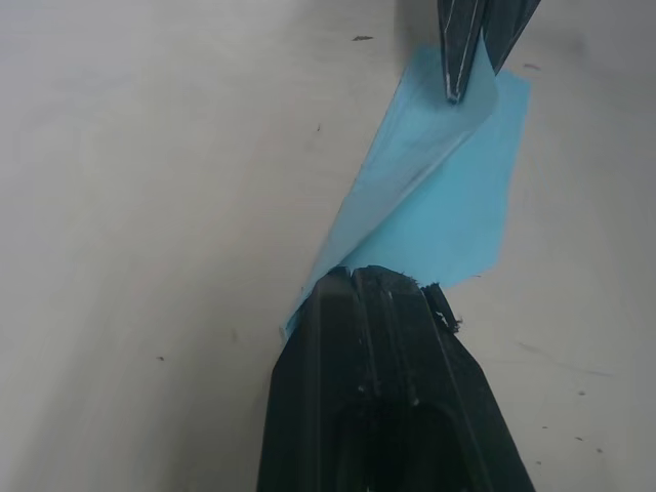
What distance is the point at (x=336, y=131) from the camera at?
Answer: about 127 millimetres
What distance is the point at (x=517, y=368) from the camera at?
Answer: about 94 millimetres
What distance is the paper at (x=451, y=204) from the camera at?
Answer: about 110 millimetres
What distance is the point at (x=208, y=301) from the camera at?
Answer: about 98 millimetres
